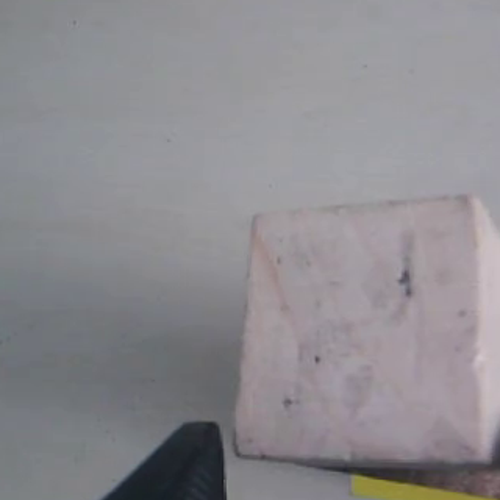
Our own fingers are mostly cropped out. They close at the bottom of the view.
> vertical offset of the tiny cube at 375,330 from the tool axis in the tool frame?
2.2 cm up
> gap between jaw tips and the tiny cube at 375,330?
2.3 cm
